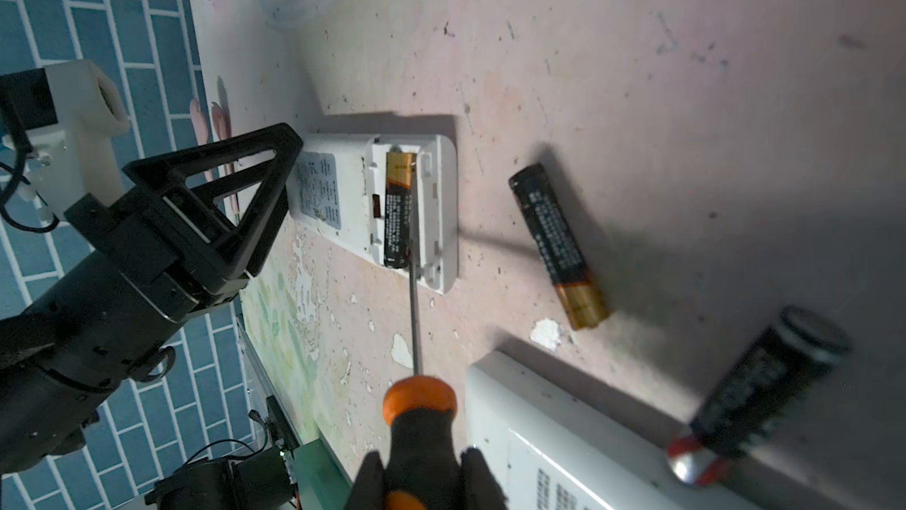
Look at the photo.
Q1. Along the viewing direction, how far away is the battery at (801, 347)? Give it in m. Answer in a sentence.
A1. The range from the camera to the battery at (801, 347) is 0.066 meters.

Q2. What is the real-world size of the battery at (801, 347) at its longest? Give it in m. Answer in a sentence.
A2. Physically, the battery at (801, 347) is about 0.042 meters in length.

